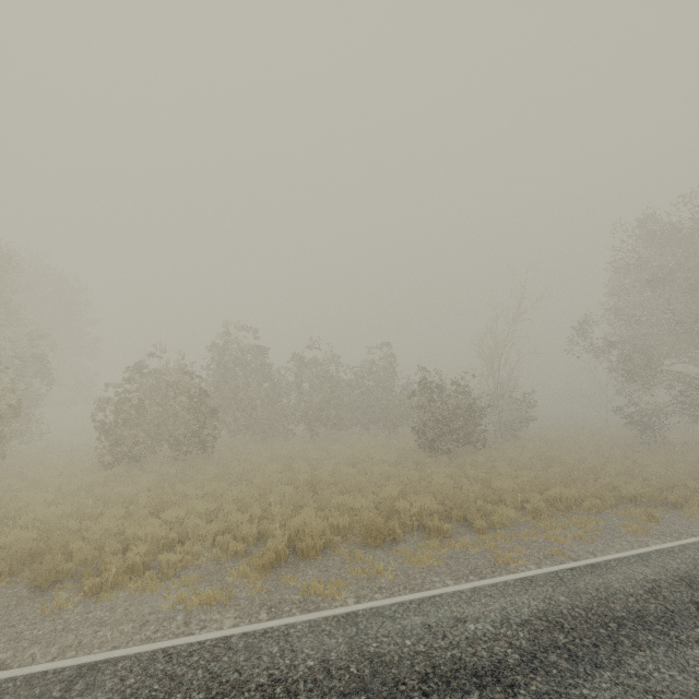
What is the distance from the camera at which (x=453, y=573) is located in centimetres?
699

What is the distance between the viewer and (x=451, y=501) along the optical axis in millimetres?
10141

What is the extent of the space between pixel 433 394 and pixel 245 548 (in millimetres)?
12851

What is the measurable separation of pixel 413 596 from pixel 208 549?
15.7 feet

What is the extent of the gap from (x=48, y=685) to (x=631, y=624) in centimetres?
776

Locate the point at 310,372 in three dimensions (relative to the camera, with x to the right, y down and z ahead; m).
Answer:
(-2.62, 1.59, 23.61)

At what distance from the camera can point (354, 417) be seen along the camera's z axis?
2661 cm

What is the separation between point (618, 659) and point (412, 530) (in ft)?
16.8

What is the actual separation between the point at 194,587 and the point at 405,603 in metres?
3.85

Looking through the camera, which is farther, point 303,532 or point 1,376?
point 1,376

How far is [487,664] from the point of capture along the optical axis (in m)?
4.37

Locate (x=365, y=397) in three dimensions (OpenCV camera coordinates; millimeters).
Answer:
(1201, 3604, 26516)

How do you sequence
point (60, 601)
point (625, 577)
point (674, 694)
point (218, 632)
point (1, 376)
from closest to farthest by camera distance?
1. point (674, 694)
2. point (218, 632)
3. point (60, 601)
4. point (625, 577)
5. point (1, 376)

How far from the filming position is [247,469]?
14.6 metres

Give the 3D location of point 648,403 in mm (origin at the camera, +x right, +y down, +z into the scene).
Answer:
(19003, 3439, 22234)

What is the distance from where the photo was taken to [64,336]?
112 ft

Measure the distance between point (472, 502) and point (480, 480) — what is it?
3.02 meters

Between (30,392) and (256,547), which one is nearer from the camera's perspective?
(256,547)

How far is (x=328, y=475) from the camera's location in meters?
13.3

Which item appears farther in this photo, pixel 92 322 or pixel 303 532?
pixel 92 322

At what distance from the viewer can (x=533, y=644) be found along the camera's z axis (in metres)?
4.72

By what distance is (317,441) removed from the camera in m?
22.9

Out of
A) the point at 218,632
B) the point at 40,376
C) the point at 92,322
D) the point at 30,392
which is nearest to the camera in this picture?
the point at 218,632
